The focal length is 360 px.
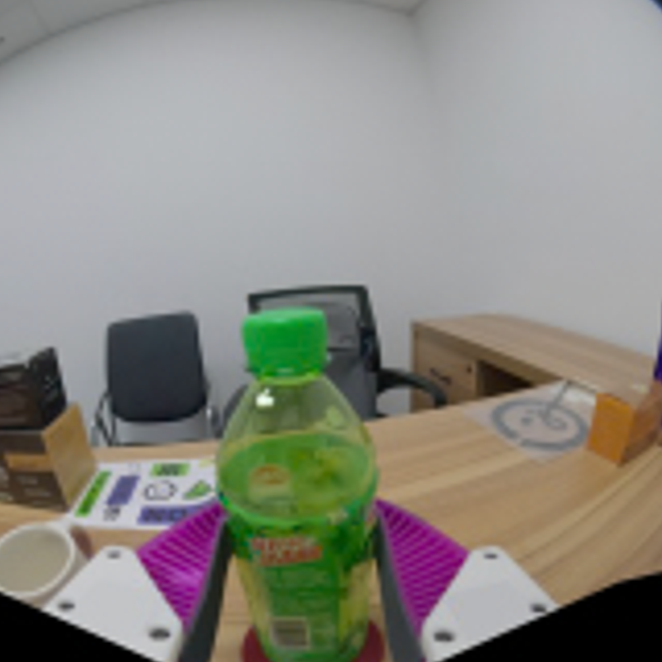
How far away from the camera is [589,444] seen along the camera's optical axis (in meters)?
0.351

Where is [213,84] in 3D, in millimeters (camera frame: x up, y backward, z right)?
(1169, -1326, -513)

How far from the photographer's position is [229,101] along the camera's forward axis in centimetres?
136.3

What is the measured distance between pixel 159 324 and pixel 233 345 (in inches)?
16.09

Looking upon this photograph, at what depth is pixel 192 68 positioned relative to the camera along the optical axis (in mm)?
1279

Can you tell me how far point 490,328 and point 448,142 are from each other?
1.082 meters

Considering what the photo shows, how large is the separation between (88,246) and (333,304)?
3.684 feet

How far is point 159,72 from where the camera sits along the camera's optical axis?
123.8 centimetres

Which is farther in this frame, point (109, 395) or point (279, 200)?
point (279, 200)

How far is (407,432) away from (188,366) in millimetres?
967

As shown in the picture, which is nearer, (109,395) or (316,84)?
(109,395)

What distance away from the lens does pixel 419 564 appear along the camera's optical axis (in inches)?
3.49

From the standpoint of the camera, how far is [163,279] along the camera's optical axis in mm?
1430

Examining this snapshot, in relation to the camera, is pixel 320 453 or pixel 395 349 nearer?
pixel 320 453

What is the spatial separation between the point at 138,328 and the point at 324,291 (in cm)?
69.2

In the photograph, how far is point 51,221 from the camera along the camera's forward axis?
4.052ft

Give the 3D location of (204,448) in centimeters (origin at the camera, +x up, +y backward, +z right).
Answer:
(-15.3, -43.4, -16.4)

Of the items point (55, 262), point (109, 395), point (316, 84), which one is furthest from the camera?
point (316, 84)

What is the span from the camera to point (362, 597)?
0.122 m

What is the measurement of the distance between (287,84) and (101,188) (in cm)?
98.2

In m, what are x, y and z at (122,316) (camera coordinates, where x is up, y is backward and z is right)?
(0.079, -1.405, -0.915)

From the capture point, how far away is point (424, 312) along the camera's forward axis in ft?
5.760

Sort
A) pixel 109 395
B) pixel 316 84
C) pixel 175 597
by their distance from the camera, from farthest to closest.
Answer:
1. pixel 316 84
2. pixel 109 395
3. pixel 175 597
